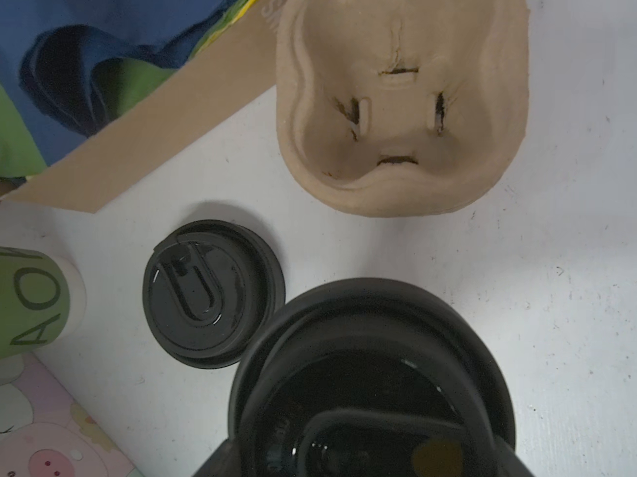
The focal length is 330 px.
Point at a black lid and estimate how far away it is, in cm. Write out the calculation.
Location: (213, 277)
Edges: (162, 347), (253, 233)
Span in pixels = sqrt((253 - 162)^2 + (347 - 233)^2) = 146 px
Actual span ≈ 8.6 cm
Distance from the camera = focal length * actual span / span in pixels = 330 * 8.6 / 146 = 19.4 cm
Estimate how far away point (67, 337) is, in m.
0.250
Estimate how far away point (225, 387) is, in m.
0.226
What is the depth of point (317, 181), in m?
0.146
